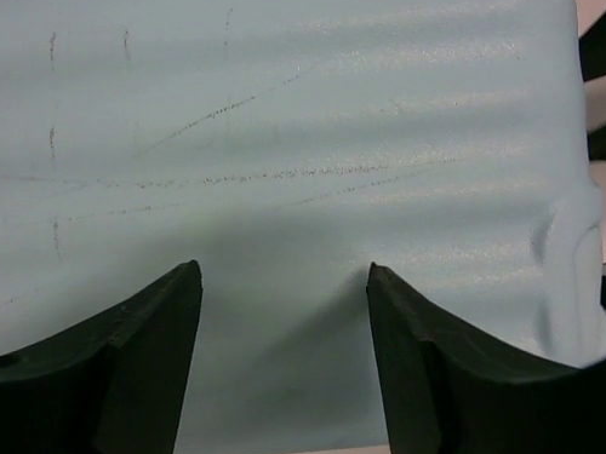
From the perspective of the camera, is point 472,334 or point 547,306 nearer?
point 472,334

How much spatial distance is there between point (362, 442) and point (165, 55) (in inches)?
5.68

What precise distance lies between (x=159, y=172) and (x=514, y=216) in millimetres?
116

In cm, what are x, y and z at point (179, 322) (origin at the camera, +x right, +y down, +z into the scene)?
(-3.2, 2.5, 12.4)

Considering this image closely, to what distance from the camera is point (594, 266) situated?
15.7 centimetres

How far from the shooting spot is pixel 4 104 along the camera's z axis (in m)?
0.15

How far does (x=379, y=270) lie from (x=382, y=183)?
1.22 inches

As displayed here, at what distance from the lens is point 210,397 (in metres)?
0.16

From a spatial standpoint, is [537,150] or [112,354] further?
[537,150]

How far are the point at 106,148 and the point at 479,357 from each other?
130 mm

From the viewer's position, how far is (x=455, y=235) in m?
0.15

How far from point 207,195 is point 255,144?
2.3cm

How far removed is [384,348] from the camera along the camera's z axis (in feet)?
0.39

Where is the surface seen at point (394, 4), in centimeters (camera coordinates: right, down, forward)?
(2.9, -7.2, 15.0)

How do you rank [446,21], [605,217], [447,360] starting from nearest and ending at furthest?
[447,360] → [446,21] → [605,217]

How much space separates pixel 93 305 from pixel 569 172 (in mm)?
162

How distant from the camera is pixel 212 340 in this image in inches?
6.21

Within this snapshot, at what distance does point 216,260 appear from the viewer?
0.16m

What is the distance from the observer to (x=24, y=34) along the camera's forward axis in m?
0.15

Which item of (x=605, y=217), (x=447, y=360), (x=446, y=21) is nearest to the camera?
(x=447, y=360)

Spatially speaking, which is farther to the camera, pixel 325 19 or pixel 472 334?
pixel 325 19

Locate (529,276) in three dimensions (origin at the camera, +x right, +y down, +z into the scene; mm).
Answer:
(73, 16, 153)

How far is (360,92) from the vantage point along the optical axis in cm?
15.1
